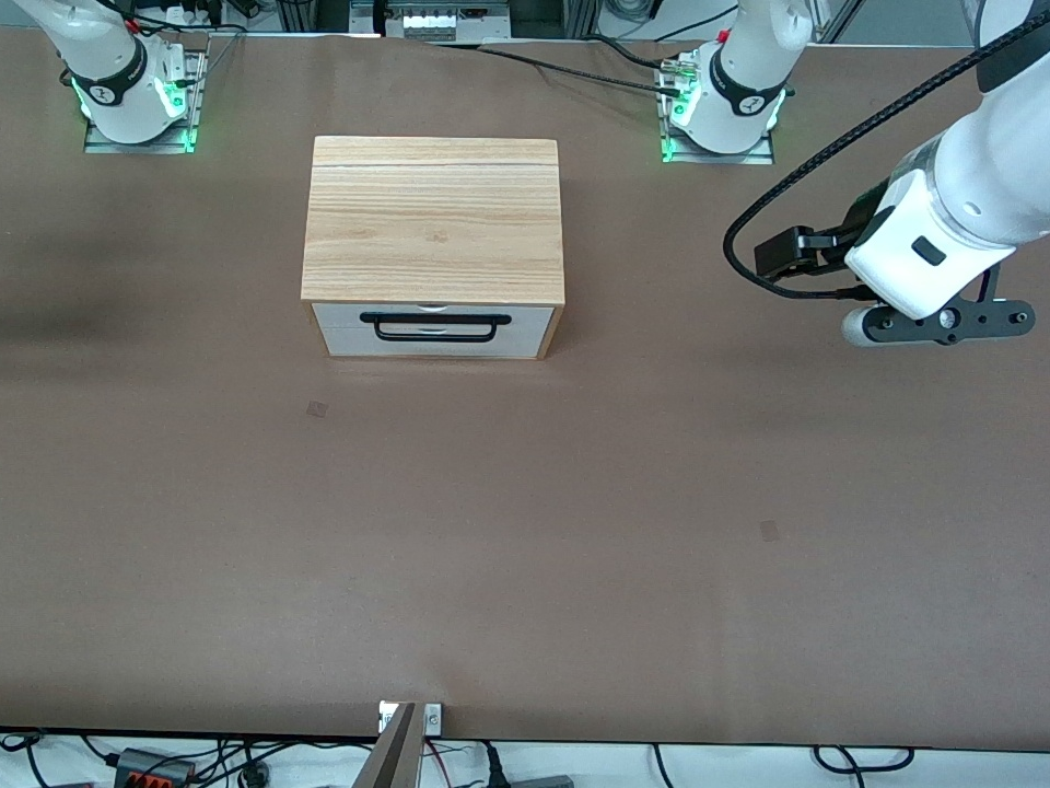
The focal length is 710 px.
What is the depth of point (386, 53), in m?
1.325
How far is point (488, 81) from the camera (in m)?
1.305
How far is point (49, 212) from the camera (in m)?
1.231
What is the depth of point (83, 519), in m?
1.057
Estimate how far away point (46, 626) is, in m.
1.007
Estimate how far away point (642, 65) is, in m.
1.317
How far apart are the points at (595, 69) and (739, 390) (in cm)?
65.5
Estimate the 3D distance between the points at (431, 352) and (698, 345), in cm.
43.0
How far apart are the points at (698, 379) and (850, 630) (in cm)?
41.2
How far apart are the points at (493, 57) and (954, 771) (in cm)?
131.3
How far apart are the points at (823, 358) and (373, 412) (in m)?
0.723
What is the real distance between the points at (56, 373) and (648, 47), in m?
1.197
